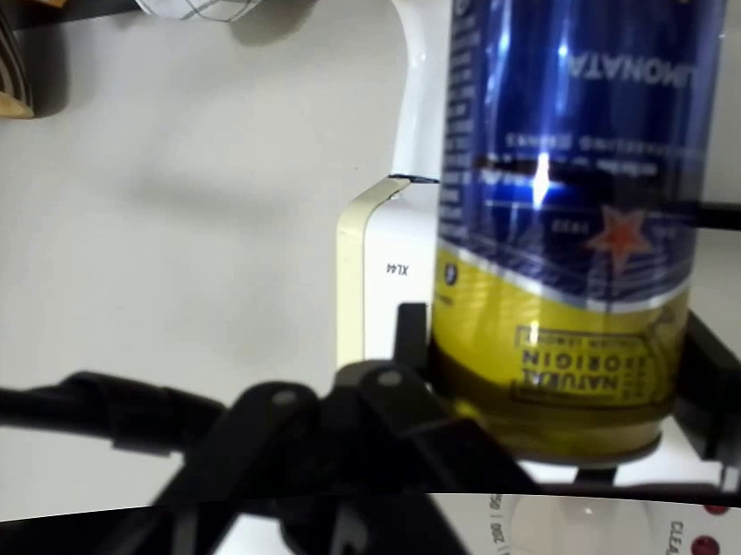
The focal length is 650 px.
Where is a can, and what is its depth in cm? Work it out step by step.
Location: (582, 71)
Endpoints: (438, 206), (692, 222)
Span in the image = √((692 - 438)² + (222 - 206)²) = 255 px
Actual span ≈ 5.2 cm
Distance from the camera = focal length × actual span / span in the image = 650 × 5.2 / 255 = 13.3 cm
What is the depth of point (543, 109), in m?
0.125
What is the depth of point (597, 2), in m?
0.120
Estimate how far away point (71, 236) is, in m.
0.864
